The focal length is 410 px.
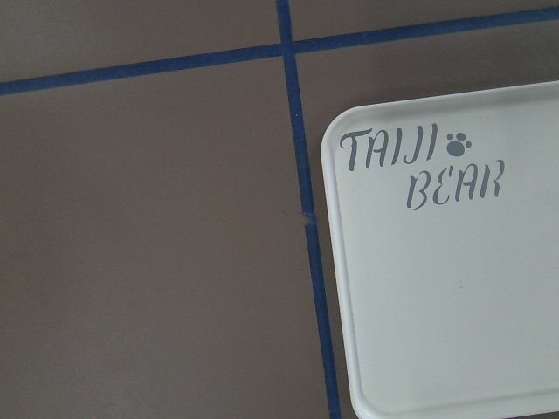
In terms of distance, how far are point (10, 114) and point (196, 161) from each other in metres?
0.154

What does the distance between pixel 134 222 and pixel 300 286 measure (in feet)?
0.483

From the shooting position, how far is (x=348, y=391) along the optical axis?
0.346 m

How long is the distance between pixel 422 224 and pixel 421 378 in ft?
0.426

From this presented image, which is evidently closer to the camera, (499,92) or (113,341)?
(499,92)

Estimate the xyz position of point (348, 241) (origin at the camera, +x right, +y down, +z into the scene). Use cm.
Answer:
(5.6, 2.4, 33.2)

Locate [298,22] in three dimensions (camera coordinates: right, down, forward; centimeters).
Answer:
(1.4, -14.9, 31.9)

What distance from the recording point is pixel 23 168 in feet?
1.078

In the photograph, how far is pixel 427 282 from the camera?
0.335m

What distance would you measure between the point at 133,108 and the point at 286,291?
0.194 meters

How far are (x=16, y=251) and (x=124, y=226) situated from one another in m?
0.093

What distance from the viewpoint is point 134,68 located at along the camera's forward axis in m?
0.322

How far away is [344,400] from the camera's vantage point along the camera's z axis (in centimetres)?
34.6

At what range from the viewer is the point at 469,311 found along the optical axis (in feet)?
1.106

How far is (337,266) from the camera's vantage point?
332mm

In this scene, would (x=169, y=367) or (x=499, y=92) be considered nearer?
(x=499, y=92)

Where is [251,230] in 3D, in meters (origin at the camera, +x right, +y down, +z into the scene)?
(-0.023, 0.015, 0.334)

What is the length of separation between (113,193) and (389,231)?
226 mm

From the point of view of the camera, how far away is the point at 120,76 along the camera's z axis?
1.058 feet

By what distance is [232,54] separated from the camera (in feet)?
1.054

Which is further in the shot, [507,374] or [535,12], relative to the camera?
[507,374]
